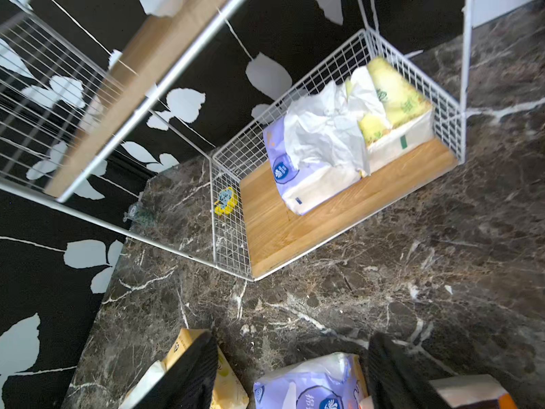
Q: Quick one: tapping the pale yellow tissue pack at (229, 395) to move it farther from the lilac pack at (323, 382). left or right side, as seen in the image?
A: Right
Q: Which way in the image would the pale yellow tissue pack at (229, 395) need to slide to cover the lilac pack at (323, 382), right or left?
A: Right
